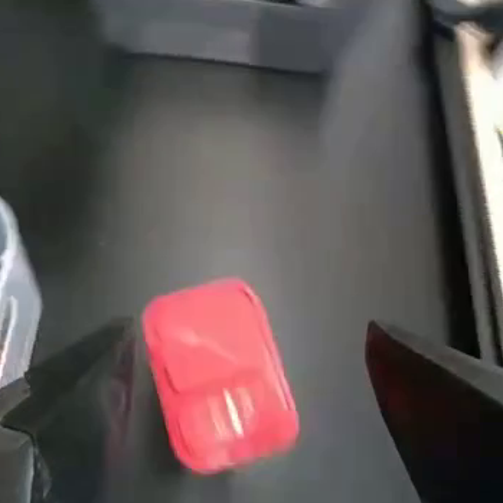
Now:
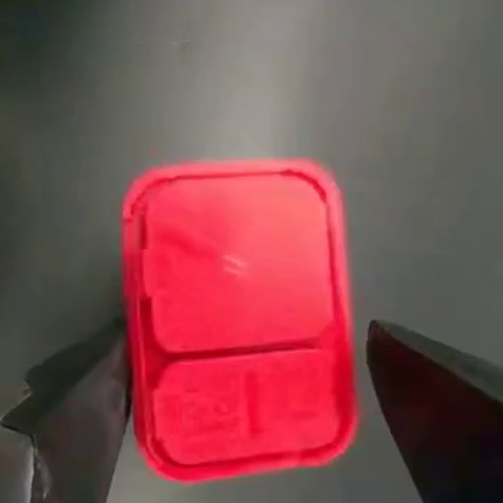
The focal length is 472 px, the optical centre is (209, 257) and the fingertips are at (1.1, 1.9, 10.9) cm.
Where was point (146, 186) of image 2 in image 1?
[152, 309]
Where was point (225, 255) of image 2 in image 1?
[202, 338]
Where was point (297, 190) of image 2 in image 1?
[235, 298]
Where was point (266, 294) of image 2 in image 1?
[227, 353]
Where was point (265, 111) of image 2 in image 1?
[224, 260]
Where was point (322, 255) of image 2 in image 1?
[256, 330]
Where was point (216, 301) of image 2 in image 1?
[201, 362]
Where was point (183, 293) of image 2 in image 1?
[182, 360]
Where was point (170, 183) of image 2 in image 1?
[170, 305]
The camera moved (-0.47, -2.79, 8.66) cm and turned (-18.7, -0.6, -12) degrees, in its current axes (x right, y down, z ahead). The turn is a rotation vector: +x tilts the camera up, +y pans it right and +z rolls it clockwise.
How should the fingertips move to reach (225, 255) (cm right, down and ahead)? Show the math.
Match in image 1: (202, 338)
Lens distortion: small
With the camera's turn undone = (202, 338) rotated by (18.7, 0.6, 12) degrees = (207, 181)
Disparity in y = 181 - 255 = -74 px
Pixels from centre = 181 - 257 = -76 px
Depth = (focal length * move down - pixels from centre * move ahead) / disparity = (472 * (-2.79) - (-76) * 8.66) / (-74) = (-1316.88 - (-658.16)) / (-74) = -658.72 / (-74) = 8.9 cm
Right of the camera = (x - centre x) * depth / focal length = (225 - 209) * 8.9 / 472 = 0.3 cm
Down from the camera = (y - centre y) * depth / focal length = (255 - 257) * 8.9 / 472 = 0.0 cm
From the fingertips = (right, down, depth) - fingertips = (0.3, 0.0, 8.9) - (1.1, 1.9, 10.9) = (-0.8, -1.9, -2.0) cm
Between the fingers? no
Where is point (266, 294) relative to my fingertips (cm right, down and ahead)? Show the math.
Match in image 1: (227, 353)
Lens distortion: small
With the camera's turn undone = (227, 353) rotated by (18.7, 0.6, 12) degrees = (228, 201)
Disparity in y = 201 - 294 = -93 px
Pixels from centre = 201 - 257 = -56 px
Depth = (focal length * move down - pixels from centre * move ahead) / disparity = (472 * (-2.79) - (-56) * 8.66) / (-93) = (-1316.88 - (-484.96)) / (-93) = -831.92 / (-93) = 8.9 cm
Right of the camera = (x - centre x) * depth / focal length = (266 - 209) * 8.9 / 472 = 1.1 cm
Down from the camera = (y - centre y) * depth / focal length = (294 - 257) * 8.9 / 472 = 0.7 cm
From the fingertips = (right, down, depth) - fingertips = (1.1, 0.7, 8.9) - (1.1, 1.9, 10.9) = (0.0, -1.2, -2.0) cm
Between the fingers? maybe
